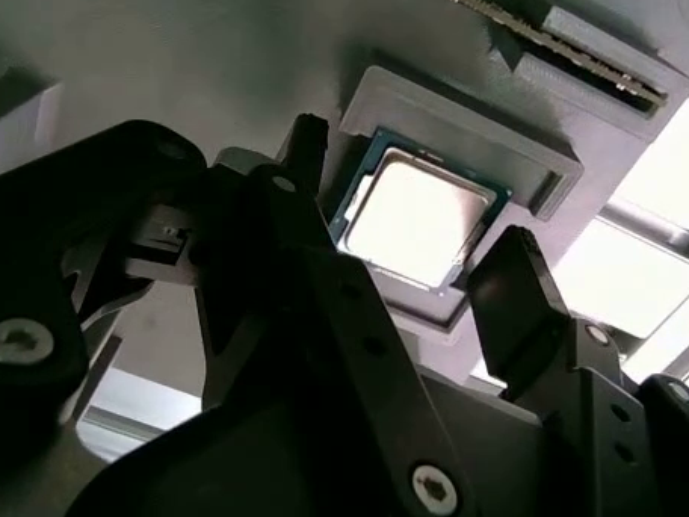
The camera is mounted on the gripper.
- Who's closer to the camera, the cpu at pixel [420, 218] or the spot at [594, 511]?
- The spot at [594, 511], it seems.
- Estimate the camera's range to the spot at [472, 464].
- Roughly 7.7 cm.
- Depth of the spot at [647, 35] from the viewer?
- Roughly 13.4 cm from the viewpoint.
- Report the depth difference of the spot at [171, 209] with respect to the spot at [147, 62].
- Close to -4.7 cm.
